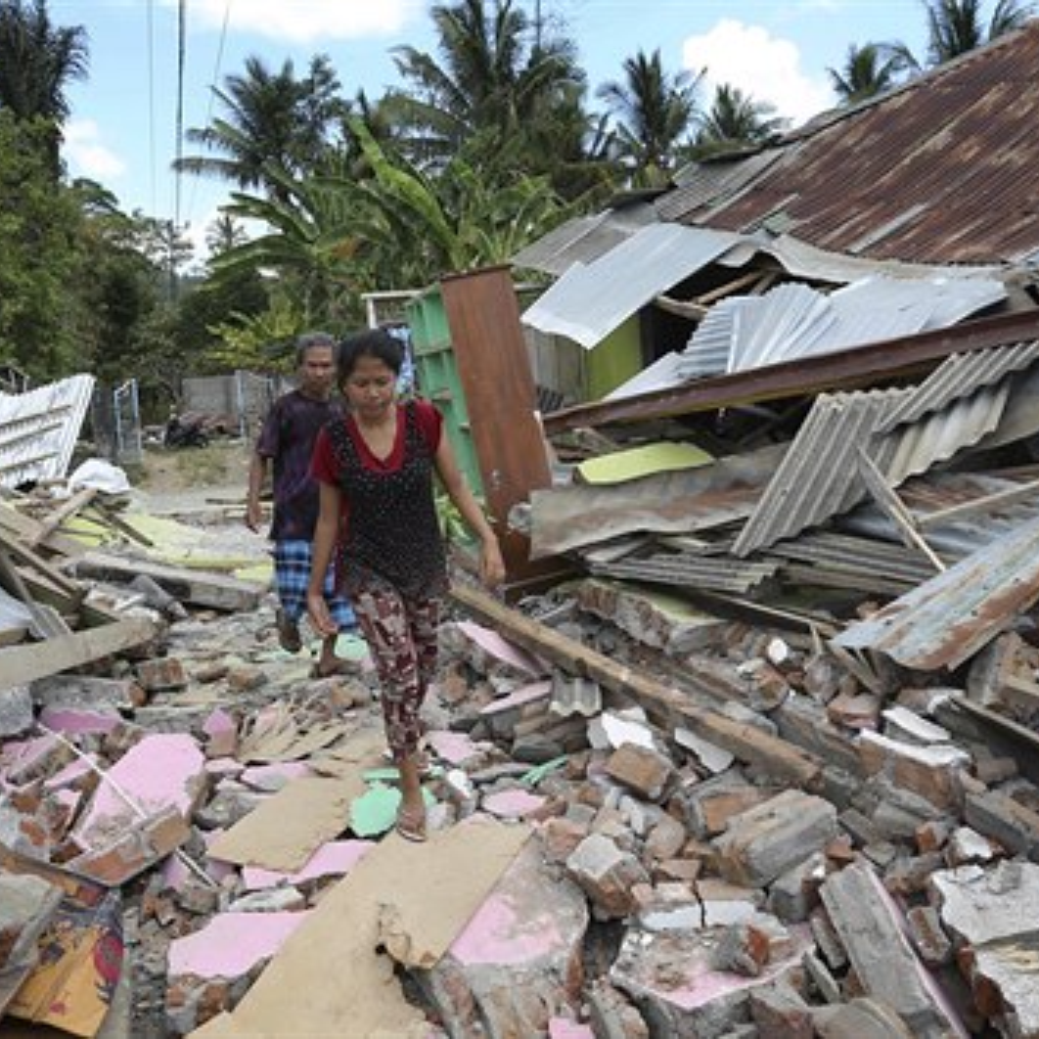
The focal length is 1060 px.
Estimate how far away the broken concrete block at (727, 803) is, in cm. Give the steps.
Edge pixels: (692, 834), (757, 785)
Actual span ~ 22.8 cm
Apparent span = sqrt((757 - 692)**2 + (834 - 785)**2) = 81 px
Depth = focal length * actual span / apparent span = 1060 * 22.8 / 81 = 298.4 cm
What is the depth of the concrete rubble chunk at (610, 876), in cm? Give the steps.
Edge pixels: (582, 838), (634, 911)
Actual span ~ 23.0 cm
Apparent span = sqrt((634 - 582)**2 + (911 - 838)**2) = 90 px
Depth = focal length * actual span / apparent span = 1060 * 23.0 / 90 = 270.9 cm
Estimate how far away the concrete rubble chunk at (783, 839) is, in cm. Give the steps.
Edge pixels: (719, 873), (831, 803)
Actual span ~ 33.6 cm
Apparent span = sqrt((831 - 719)**2 + (873 - 803)**2) = 132 px
Depth = focal length * actual span / apparent span = 1060 * 33.6 / 132 = 269.8 cm
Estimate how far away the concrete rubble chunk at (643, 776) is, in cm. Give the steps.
Edge pixels: (609, 753), (670, 786)
Actual span ~ 21.2 cm
Apparent span = sqrt((670 - 609)**2 + (786 - 753)**2) = 69 px
Depth = focal length * actual span / apparent span = 1060 * 21.2 / 69 = 325.7 cm
